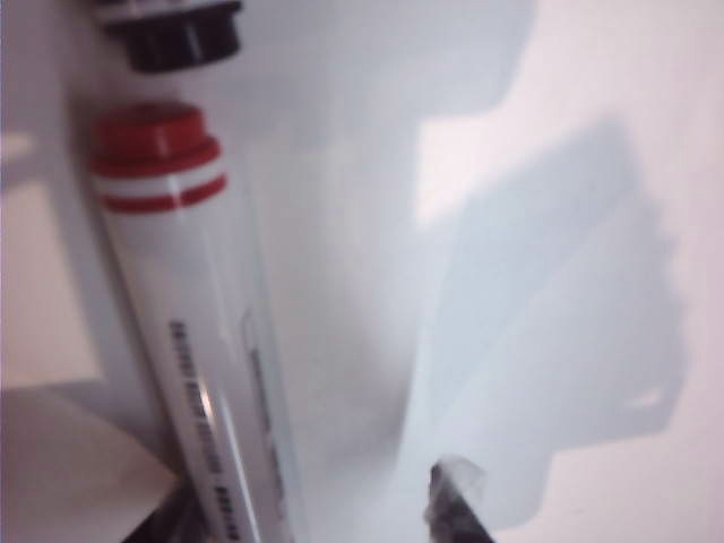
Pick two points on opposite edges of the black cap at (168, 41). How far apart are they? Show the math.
Real span ≈ 1.3 cm
Endpoints: (127, 50), (234, 29)
Span in the image = √((234 − 127)² + (50 − 29)²) = 109 px
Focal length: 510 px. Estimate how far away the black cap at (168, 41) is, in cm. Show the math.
Distance = focal length × real span / span in the image = 510 × 1.3 / 109 = 6.1 cm
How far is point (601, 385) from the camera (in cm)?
12.1
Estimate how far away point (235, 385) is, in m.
0.081
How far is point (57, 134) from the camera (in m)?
0.070
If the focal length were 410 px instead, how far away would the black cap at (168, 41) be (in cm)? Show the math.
Distance = focal length × real span / span in the image = 410 × 1.3 / 109 = 4.9 cm
